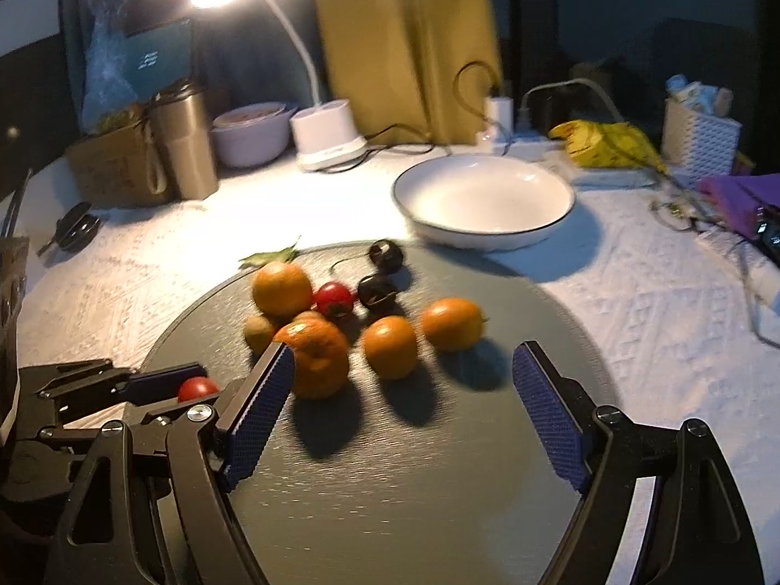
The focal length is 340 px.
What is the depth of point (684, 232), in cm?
27.1
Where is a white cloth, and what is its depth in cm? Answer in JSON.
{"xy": [659, 306], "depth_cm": 20.4}
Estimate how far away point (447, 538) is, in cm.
10.9
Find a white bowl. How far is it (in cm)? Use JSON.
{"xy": [485, 202], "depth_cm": 33.9}
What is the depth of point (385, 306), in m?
0.221
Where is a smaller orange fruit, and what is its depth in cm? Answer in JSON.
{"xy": [390, 339], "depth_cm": 17.3}
